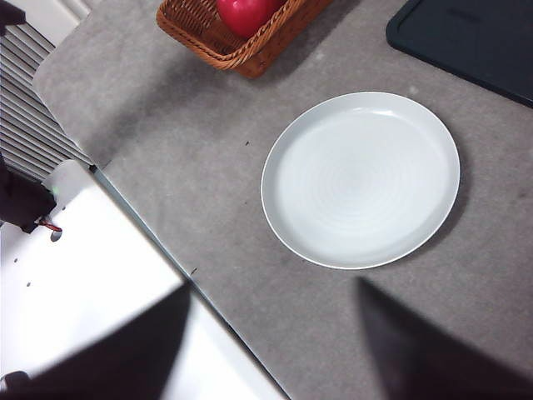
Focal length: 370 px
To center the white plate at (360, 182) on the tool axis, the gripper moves 8.5 cm to the right and 4.6 cm down.
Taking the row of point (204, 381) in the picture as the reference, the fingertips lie above it.
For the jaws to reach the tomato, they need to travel 3.5 cm to the left, 11.3 cm up and 39.6 cm forward.
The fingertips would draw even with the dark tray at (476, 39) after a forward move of 30.6 cm.
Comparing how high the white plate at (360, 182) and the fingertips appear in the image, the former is higher.
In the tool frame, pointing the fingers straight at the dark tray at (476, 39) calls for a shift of 20.4 cm to the right and 8.4 cm up.
